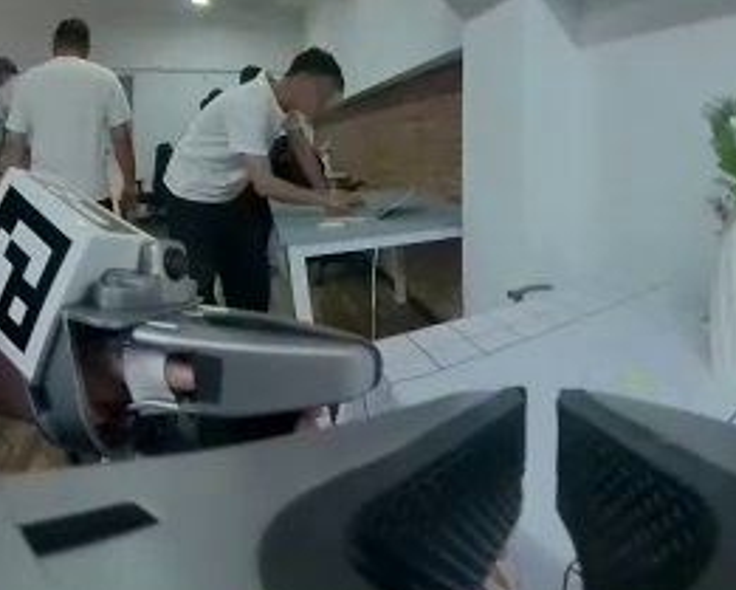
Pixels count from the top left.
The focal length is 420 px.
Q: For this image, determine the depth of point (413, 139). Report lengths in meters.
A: 2.374 meters
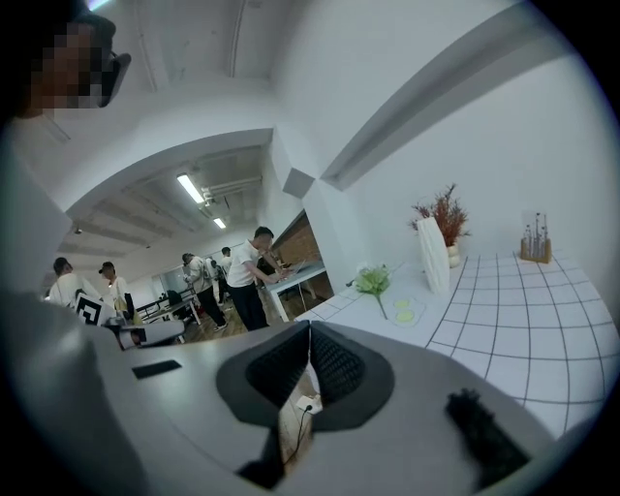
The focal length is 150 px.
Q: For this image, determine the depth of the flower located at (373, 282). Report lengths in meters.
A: 0.487 meters
